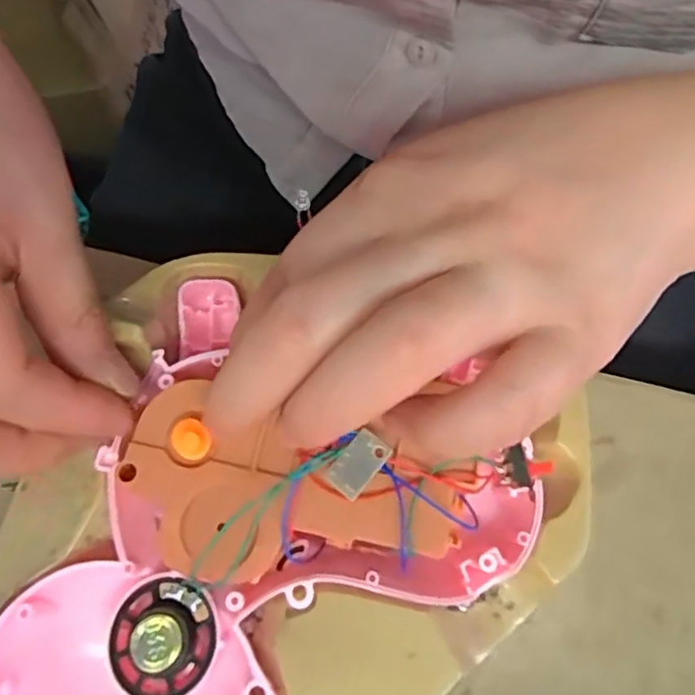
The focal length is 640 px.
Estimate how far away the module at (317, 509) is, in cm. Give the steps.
Edges: (154, 396), (444, 558)
Actual size ≈ 8.5 cm
Size in the image = sqrt((444 - 154)^2 + (558 - 396)^2) = 332 px
Depth = focal length * actual size / size in the image = 640 * 8.5 / 332 = 16.4 cm
